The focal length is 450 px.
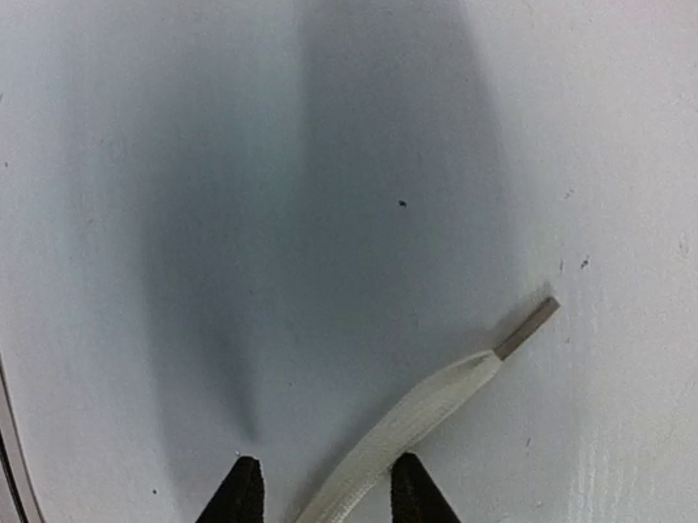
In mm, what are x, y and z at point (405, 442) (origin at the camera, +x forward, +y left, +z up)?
(96, -13, -41)

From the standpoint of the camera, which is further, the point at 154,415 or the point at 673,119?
the point at 154,415

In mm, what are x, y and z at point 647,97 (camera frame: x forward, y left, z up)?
(83, -69, 37)

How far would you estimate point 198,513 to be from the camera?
0.107 metres

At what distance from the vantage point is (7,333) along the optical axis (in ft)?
0.375

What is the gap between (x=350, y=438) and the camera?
98 mm

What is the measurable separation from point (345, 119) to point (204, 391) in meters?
0.072

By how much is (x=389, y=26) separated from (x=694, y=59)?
0.077 meters

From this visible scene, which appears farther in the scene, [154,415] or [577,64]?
[154,415]

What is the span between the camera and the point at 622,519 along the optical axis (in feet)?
0.292

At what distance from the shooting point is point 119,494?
111 millimetres

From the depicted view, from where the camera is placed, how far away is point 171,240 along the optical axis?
0.102 meters

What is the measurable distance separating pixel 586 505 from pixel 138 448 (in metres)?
0.119

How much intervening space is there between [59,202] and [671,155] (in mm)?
157

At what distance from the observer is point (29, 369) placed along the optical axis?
11.4 centimetres

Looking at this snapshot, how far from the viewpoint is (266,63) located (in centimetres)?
9.6

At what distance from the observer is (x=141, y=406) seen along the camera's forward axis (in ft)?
0.351

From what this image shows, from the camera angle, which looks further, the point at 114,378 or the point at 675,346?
the point at 114,378

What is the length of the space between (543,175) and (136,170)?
0.315ft

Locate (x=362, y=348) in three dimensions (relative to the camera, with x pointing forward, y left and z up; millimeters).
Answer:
(97, -3, -19)

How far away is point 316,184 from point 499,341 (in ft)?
0.170
